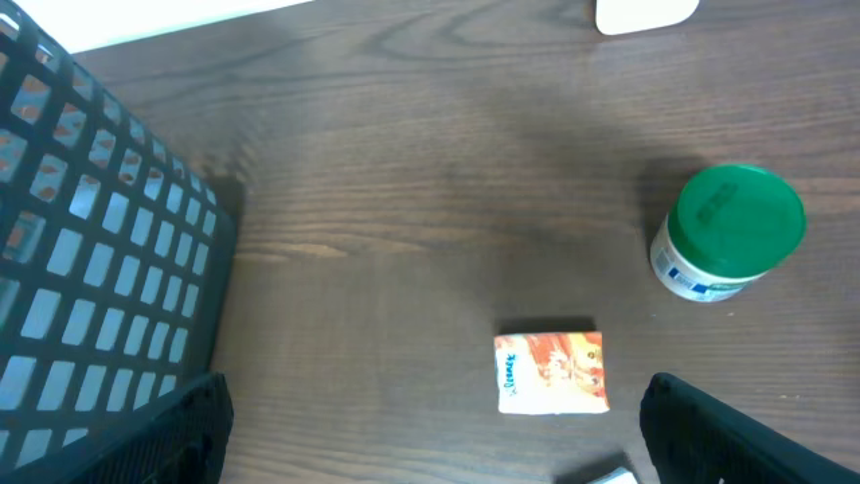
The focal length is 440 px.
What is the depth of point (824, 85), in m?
0.354
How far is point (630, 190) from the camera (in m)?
0.357
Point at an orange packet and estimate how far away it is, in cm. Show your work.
Pixel: (551, 377)
Endpoints: (497, 375), (603, 372)
Size in pixels = sqrt((603 - 497)^2 + (375 - 372)^2) = 106 px
Real size: about 7.0 cm
Distance = focal length * real size / size in pixels = 440 * 7.0 / 106 = 29.1 cm
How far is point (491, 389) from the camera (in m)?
0.325
